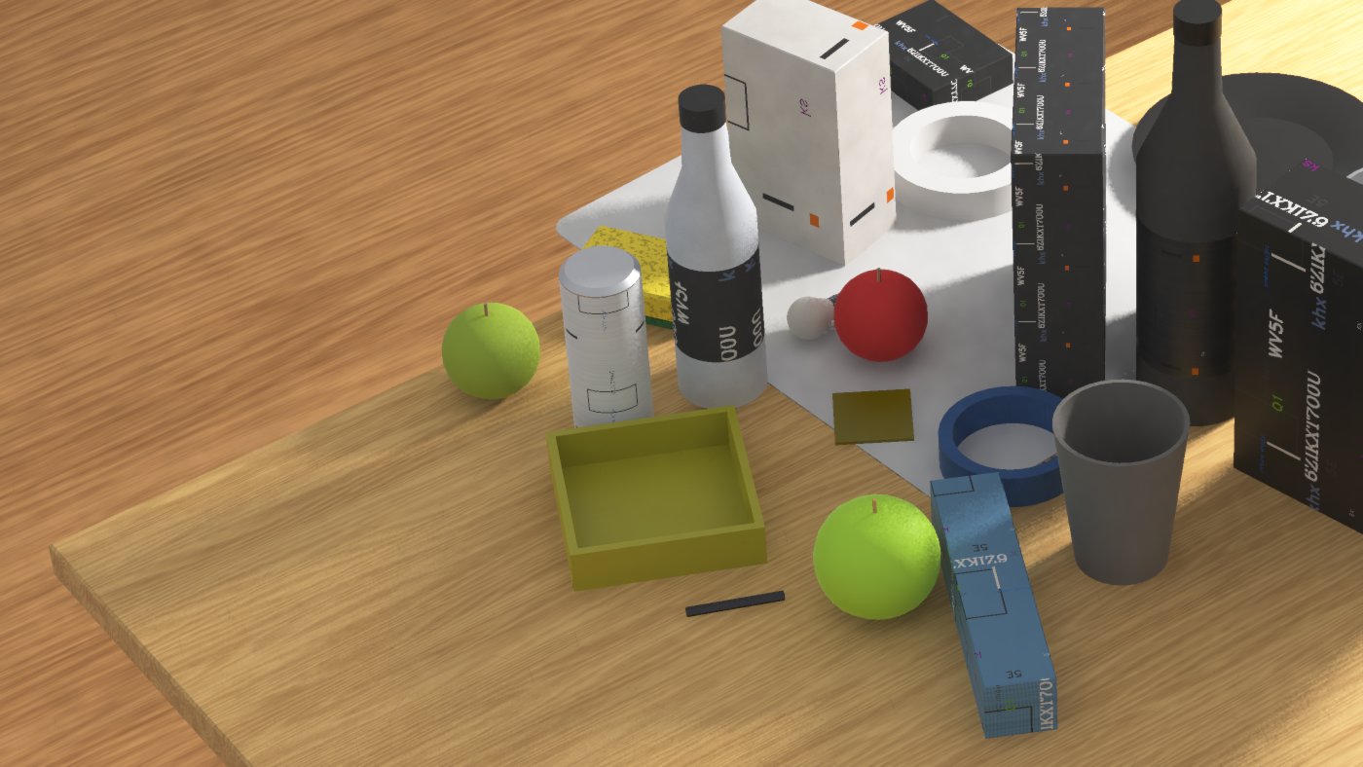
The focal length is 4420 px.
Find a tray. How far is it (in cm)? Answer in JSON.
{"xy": [655, 498], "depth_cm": 285.7}
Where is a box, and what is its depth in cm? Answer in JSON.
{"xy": [811, 124], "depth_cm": 298.2}
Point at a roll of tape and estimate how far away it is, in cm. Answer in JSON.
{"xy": [946, 190], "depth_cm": 306.1}
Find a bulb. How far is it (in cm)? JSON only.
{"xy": [811, 316], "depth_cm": 295.9}
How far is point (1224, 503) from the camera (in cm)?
282.1
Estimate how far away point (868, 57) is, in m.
2.965
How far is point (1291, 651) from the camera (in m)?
2.709
